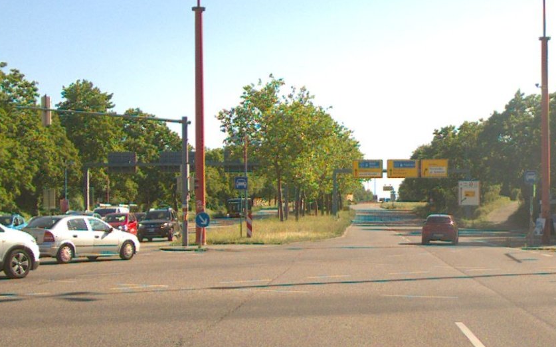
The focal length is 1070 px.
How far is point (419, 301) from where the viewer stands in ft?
60.9

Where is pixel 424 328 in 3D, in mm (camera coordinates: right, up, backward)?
(1977, -1997, -14291)

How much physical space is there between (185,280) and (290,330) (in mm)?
10606

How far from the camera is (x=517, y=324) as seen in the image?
48.6 ft

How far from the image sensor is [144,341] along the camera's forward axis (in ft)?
43.6

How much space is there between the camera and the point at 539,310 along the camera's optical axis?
55.7 ft

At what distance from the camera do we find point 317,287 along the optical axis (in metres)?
21.9

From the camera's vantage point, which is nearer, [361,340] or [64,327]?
[361,340]

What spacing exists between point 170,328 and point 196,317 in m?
1.51

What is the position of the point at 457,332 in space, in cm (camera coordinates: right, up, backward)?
(233, -198, -1378)

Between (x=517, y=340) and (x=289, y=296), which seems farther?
(x=289, y=296)

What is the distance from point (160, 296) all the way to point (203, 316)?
12.7 feet

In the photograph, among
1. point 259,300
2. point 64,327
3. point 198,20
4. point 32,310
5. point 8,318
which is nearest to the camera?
point 64,327

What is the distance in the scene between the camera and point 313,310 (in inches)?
667

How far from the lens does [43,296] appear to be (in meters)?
19.8

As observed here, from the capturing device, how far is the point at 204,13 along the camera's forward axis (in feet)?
160

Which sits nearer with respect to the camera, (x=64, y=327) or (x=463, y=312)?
(x=64, y=327)

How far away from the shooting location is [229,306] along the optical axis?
17.6 metres

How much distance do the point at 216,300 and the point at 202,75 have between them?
30.4 metres

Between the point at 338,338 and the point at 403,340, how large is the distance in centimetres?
85

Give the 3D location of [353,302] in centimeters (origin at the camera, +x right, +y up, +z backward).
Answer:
(131, -212, -1841)

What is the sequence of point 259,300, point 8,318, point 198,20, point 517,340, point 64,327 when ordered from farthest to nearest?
point 198,20 > point 259,300 > point 8,318 > point 64,327 > point 517,340

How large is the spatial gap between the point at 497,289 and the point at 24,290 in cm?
944
